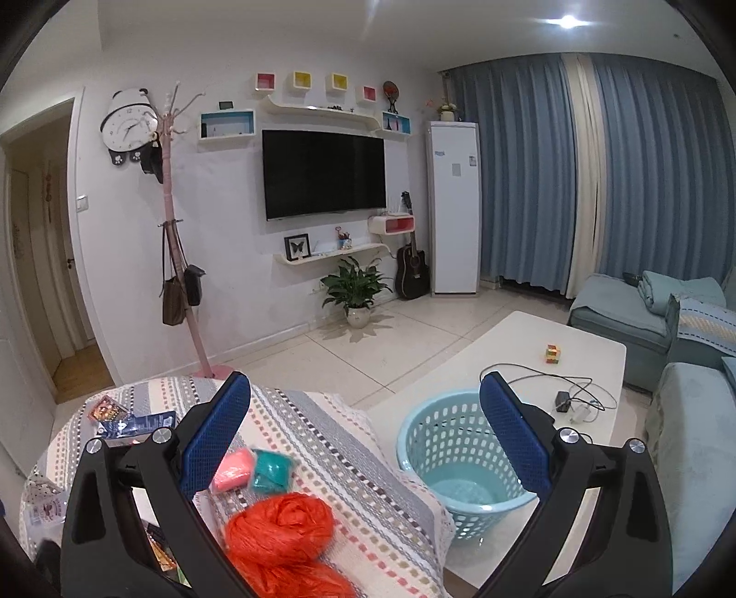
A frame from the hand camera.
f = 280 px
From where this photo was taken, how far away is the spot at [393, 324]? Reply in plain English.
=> The camera is 2.22 m from the spot at [393, 324].
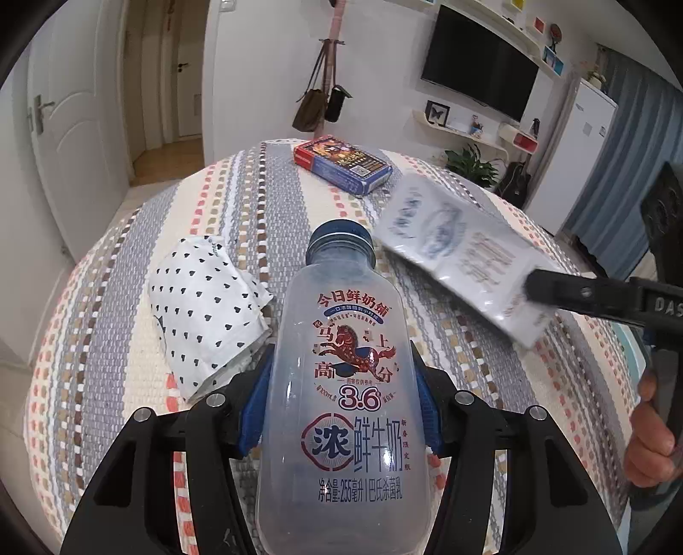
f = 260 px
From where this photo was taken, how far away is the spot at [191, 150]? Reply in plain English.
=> The camera is 2.02 m from the spot at [191, 150].
